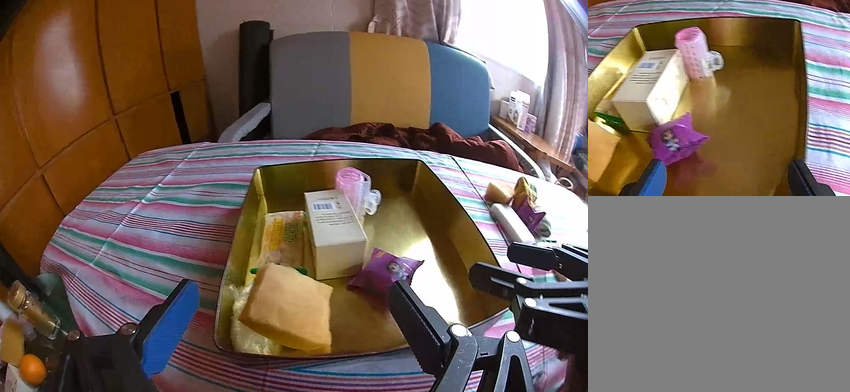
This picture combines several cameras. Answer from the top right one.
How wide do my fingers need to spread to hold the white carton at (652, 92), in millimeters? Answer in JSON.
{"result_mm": 71}
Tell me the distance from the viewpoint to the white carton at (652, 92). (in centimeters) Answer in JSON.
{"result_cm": 22.2}
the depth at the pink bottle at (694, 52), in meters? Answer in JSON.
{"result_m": 0.271}
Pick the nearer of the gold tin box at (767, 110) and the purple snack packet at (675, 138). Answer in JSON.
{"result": "purple snack packet"}
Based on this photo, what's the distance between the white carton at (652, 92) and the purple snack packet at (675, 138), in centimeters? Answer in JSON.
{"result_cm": 5.8}
